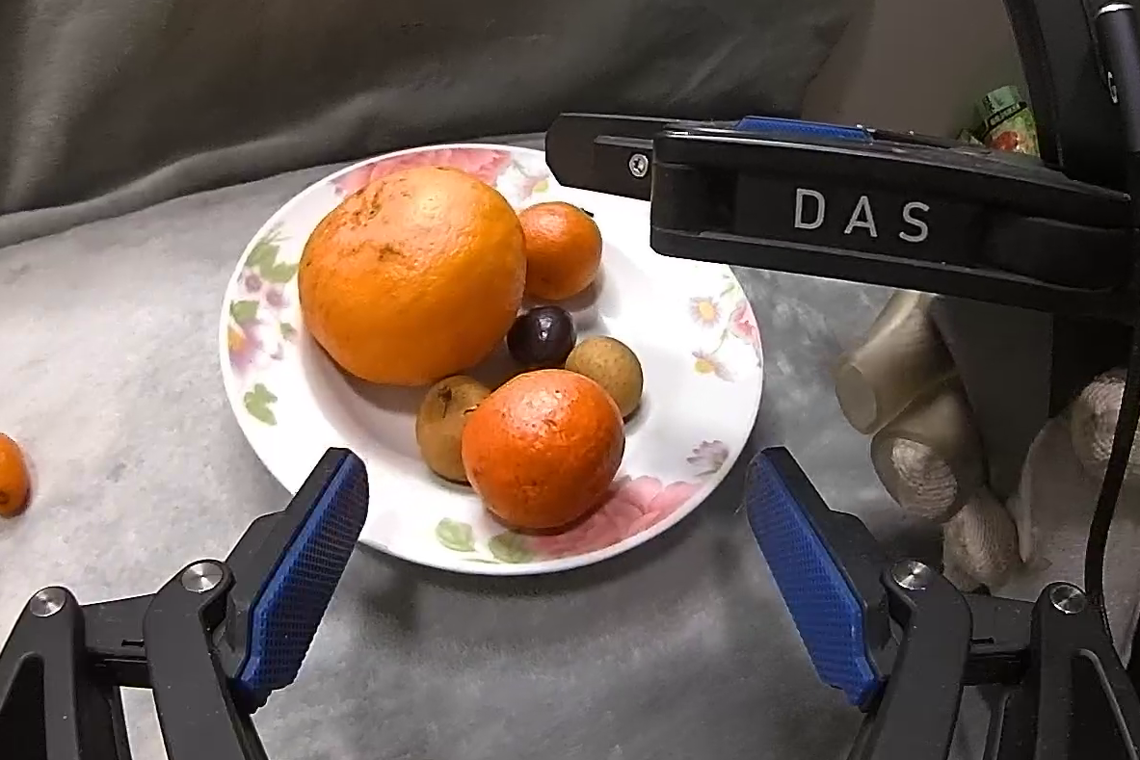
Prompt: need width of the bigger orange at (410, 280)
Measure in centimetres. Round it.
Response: 7 cm

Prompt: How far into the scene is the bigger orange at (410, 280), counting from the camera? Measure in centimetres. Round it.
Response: 15 cm

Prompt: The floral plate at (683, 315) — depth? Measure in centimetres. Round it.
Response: 21 cm

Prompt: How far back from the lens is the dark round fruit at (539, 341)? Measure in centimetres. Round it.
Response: 19 cm

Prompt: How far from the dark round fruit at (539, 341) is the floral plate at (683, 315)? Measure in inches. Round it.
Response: 2 in

